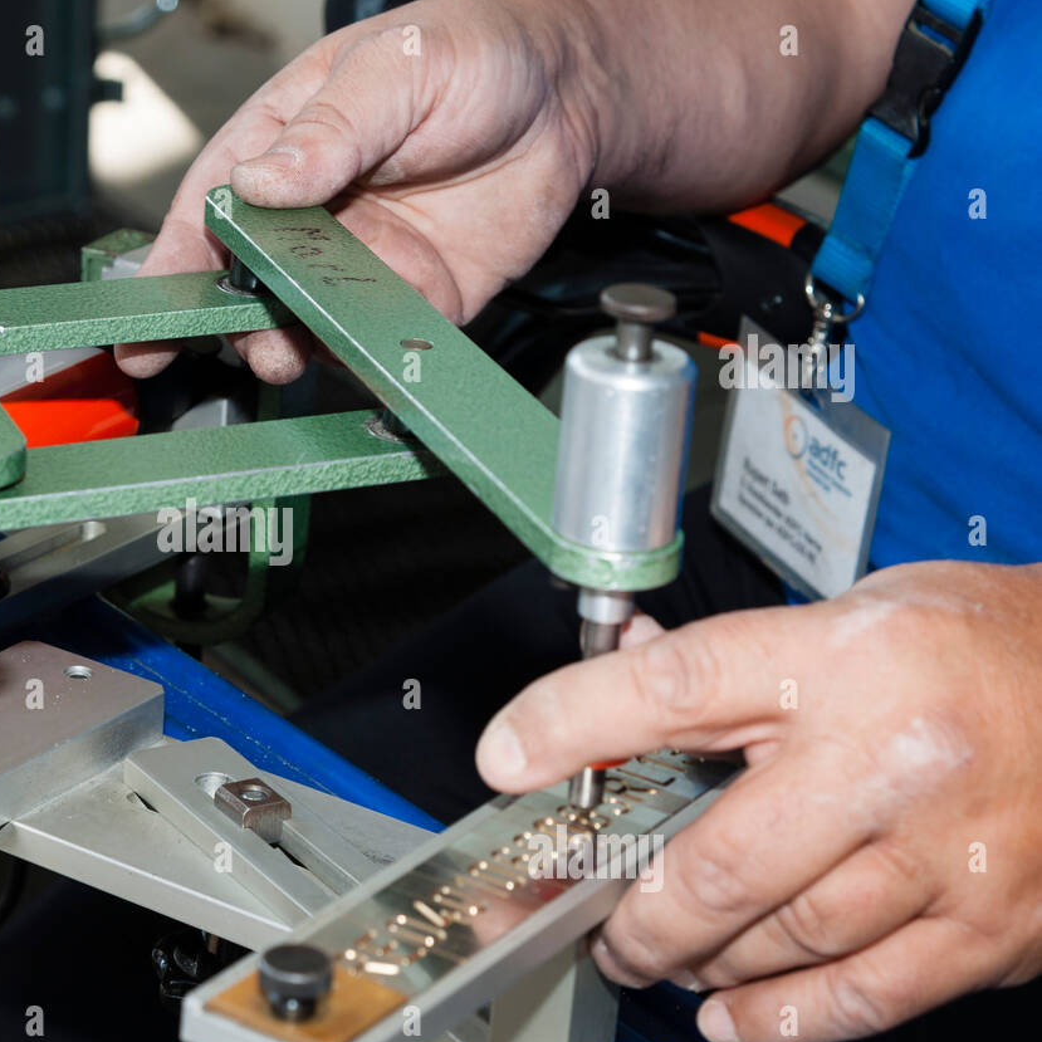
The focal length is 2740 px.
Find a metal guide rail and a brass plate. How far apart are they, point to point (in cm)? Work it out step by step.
Metal guide rail: pixel (451, 928), depth ≈ 65.2 cm
Brass plate: pixel (327, 1020), depth ≈ 60.9 cm
Gap in the image plane ≈ 3.5 cm
Depth gap = 65.2 - 60.9 = 4.3 cm
Straight-line distance = √(gap in the image plane² + depth gap²) = √(3.5² + 4.3²) = 5.5 cm
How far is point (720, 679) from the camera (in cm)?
67.2
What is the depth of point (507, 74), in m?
0.928
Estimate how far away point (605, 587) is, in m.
0.642
